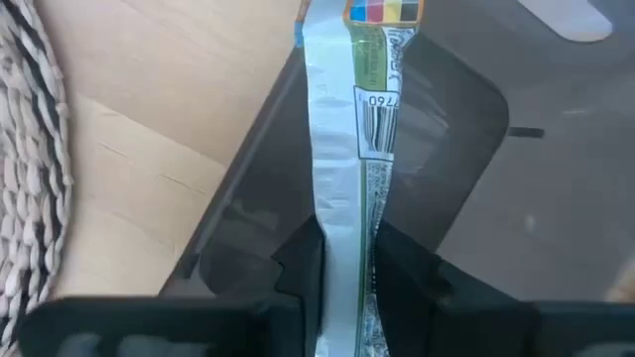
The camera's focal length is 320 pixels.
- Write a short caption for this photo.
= Gripper with a slim, shiny wrapper
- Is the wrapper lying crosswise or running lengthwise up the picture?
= It runs lengthwise, from the top of the picture to the bottom.
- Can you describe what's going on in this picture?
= A black gripper is at the bottom of the view, with a long, narrow wrapper with a printed barcode between its fingers. Behind it is a dark grey, smooth surface with a rounded darker panel. To the left are a light wooden surface and part of a woven item.
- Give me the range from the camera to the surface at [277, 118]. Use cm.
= 16.2
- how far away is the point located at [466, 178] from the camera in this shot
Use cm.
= 18.0
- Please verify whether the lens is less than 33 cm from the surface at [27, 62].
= yes
